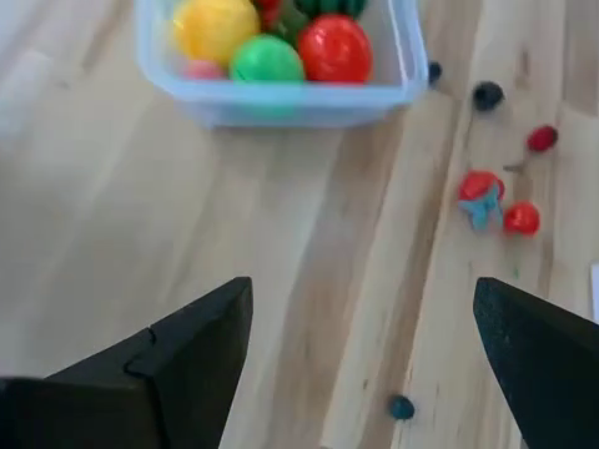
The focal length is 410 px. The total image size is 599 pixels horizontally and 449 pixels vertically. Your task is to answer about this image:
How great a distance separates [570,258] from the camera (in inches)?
11.82

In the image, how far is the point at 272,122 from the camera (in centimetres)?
28.7

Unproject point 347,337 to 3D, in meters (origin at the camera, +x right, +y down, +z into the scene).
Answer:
(0.031, 0.073, 0.258)

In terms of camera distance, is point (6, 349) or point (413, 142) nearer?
point (6, 349)

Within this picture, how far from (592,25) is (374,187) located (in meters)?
0.315

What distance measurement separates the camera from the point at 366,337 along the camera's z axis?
0.260 metres

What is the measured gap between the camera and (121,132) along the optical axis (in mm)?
277

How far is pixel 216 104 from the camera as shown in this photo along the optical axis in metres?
0.245

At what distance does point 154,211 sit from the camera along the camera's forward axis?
0.264 m

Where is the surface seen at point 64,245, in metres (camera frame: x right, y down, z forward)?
(-0.138, 0.012, 0.251)

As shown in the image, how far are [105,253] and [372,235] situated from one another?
170 millimetres

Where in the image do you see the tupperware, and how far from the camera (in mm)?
(290, 92), 229 mm

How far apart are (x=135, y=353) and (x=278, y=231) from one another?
207mm

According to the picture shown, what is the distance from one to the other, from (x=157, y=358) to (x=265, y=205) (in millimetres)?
215

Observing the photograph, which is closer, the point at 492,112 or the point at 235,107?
the point at 235,107

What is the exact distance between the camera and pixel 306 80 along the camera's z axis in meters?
0.280

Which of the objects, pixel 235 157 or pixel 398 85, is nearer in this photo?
pixel 398 85

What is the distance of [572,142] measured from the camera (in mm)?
335
